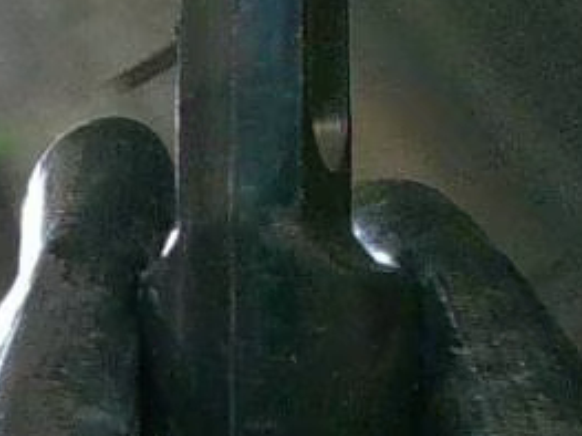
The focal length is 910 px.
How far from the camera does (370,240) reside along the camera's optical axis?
7.9 cm

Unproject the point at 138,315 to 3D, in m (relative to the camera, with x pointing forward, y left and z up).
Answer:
(0.071, 0.012, -0.008)

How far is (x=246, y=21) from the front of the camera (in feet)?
0.219

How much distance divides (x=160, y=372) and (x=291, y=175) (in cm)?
1.8

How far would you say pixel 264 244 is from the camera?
0.066 meters

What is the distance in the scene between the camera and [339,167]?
0.239 feet

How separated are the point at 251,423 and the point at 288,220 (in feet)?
0.049

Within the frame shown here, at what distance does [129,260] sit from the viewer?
7.4cm

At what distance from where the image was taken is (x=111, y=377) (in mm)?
63

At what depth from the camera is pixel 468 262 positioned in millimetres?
74

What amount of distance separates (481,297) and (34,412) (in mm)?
34

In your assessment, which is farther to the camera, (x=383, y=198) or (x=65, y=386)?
(x=383, y=198)

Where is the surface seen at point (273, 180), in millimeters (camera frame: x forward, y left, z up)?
(66, 1, 3)

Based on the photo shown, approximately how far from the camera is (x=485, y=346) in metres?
0.066

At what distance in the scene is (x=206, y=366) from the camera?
0.217ft

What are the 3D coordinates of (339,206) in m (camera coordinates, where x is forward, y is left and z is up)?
(0.072, -0.004, 0.001)

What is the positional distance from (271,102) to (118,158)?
0.024 meters
